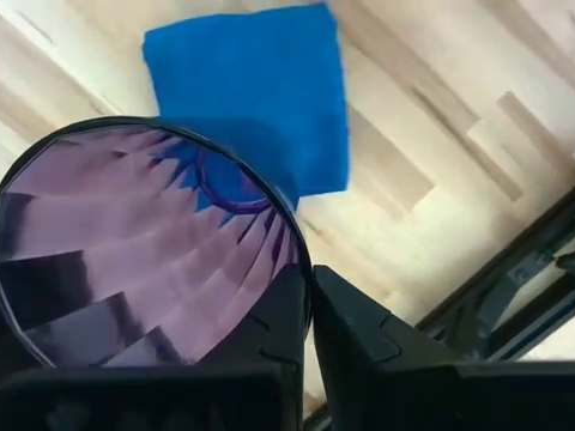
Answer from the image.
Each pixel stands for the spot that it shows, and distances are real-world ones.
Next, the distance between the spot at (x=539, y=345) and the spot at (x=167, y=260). 0.348 m
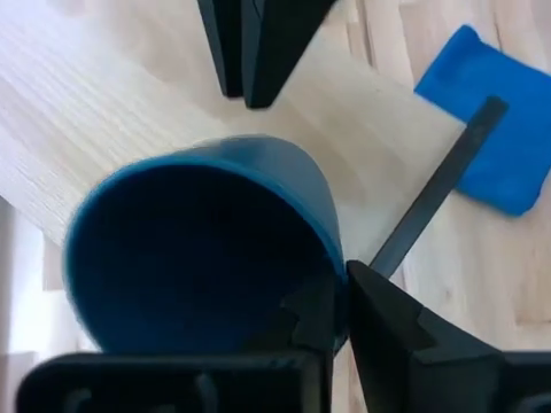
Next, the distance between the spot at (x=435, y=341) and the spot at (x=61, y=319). 0.399 m
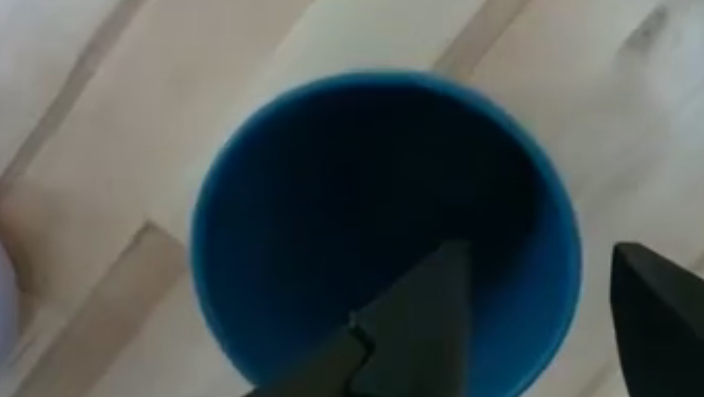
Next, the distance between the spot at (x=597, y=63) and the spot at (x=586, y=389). 0.120 m
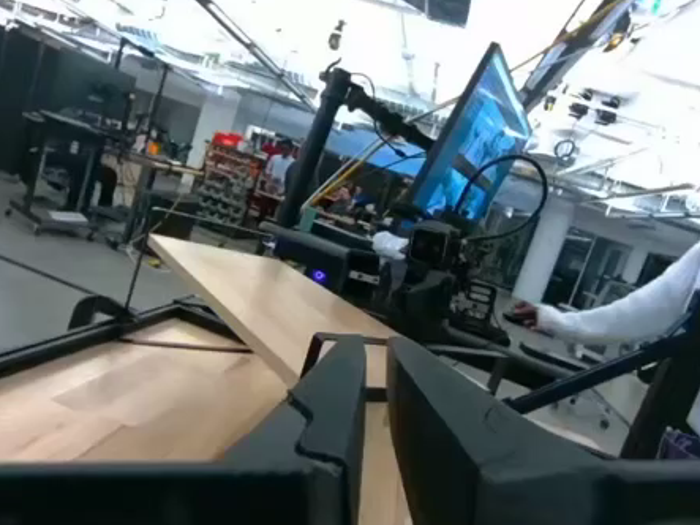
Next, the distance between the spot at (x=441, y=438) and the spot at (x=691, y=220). 4.808 m
